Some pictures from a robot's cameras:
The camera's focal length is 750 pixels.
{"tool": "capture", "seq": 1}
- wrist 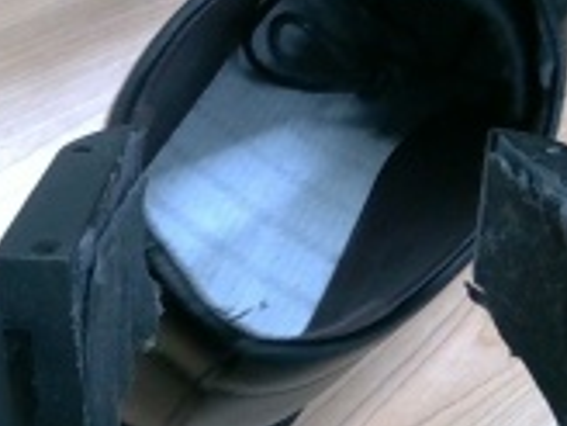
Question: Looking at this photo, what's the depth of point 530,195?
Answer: 0.093 m

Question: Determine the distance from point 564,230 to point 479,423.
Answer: 0.166 m

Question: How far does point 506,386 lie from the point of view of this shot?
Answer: 0.243 m

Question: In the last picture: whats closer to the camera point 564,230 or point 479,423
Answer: point 564,230

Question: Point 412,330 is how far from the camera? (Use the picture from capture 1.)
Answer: 0.240 m

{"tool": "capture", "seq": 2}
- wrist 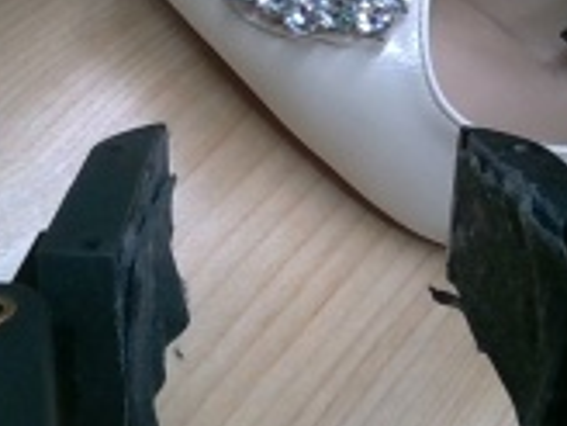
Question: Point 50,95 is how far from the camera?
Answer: 0.170 m

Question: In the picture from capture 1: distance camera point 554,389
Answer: 0.089 m

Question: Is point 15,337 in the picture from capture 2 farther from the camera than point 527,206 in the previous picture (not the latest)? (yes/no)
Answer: no

